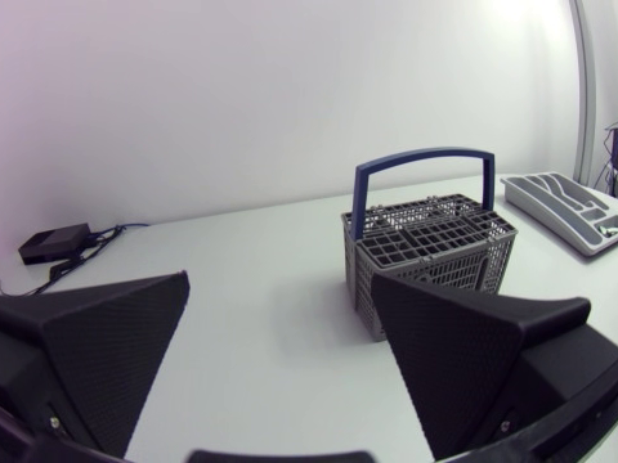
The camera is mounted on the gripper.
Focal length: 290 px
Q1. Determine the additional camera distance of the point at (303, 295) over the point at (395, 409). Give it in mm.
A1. 191 millimeters.

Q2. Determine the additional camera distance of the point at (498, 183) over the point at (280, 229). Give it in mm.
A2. 127 millimeters.

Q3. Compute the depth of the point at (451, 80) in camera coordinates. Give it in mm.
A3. About 719 millimeters from the camera.

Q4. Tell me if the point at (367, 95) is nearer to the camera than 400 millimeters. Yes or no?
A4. no

